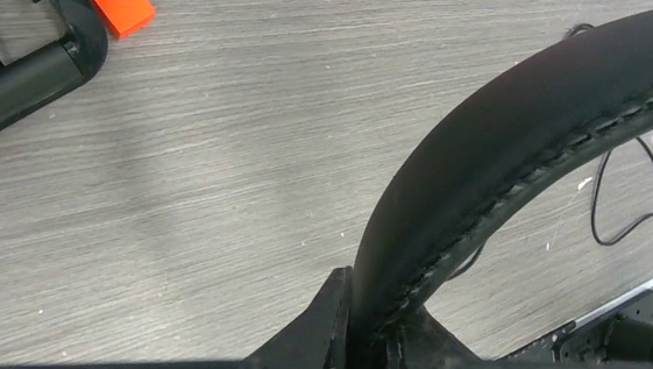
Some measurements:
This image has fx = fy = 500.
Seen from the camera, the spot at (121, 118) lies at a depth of 33.4 cm.
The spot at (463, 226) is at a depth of 7.8 cm.
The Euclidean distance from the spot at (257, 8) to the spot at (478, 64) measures 21.4 cm.
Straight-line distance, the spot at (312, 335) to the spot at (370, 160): 33.1 cm.
